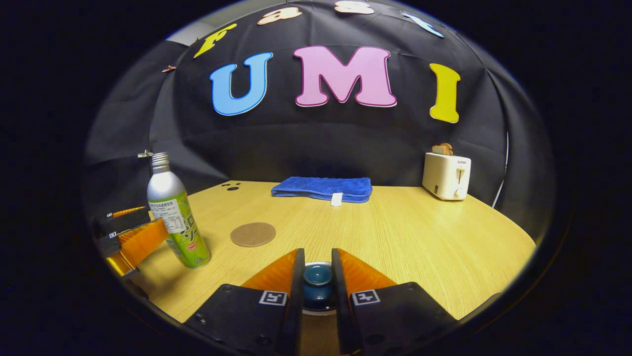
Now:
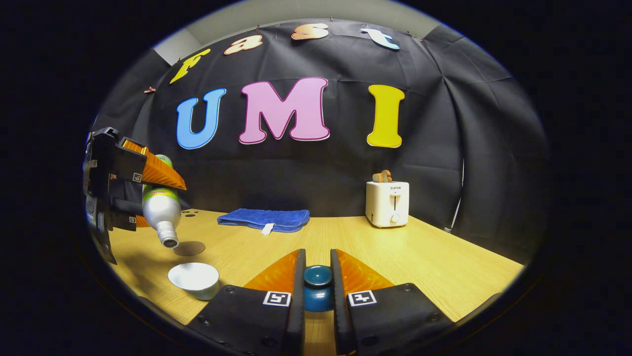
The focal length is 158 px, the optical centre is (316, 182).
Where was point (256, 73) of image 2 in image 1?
[307, 38]
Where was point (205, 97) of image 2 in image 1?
[246, 61]
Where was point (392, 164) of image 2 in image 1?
[447, 138]
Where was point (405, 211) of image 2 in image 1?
[465, 186]
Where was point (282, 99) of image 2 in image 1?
[344, 63]
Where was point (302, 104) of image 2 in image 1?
[366, 70]
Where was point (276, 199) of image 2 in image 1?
[336, 167]
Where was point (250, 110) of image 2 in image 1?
[307, 72]
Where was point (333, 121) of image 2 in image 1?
[399, 90]
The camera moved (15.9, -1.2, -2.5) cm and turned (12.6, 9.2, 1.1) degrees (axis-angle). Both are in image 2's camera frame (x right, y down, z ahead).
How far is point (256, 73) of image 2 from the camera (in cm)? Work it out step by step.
In image 1: (307, 38)
Lens distortion: too large to triangulate
Depth by eye ≈ 53.2 cm
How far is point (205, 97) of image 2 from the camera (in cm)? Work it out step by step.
In image 1: (246, 61)
Lens distortion: too large to triangulate
Depth by eye ≈ 53.1 cm
